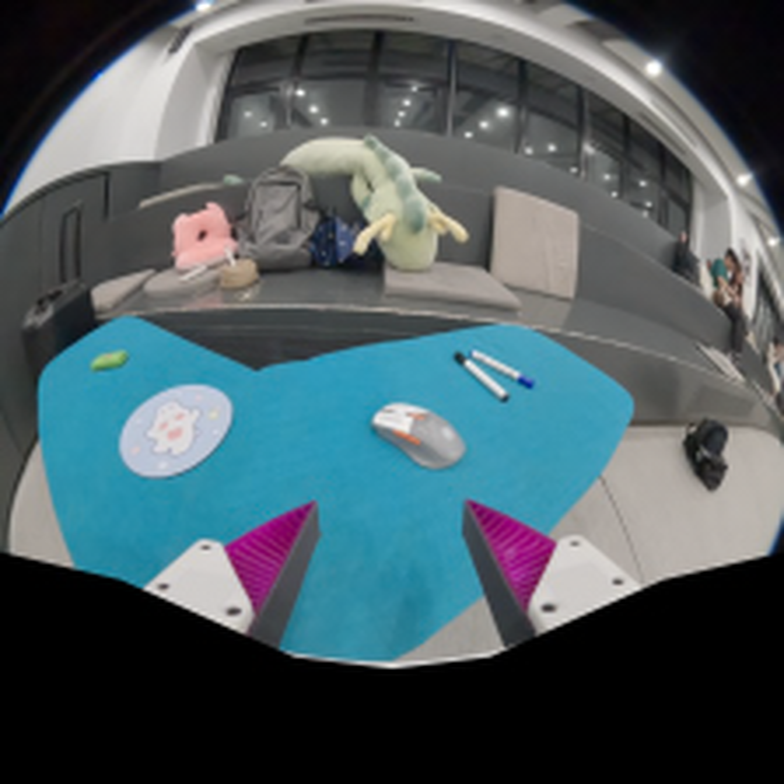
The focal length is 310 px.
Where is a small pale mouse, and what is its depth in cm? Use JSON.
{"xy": [428, 439], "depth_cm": 36.2}
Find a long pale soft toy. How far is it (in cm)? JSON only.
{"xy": [407, 225], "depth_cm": 90.0}
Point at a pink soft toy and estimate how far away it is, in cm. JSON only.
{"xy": [201, 239], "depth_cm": 103.0}
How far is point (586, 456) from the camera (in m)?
0.402
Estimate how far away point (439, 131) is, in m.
1.987
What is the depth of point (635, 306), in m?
1.379
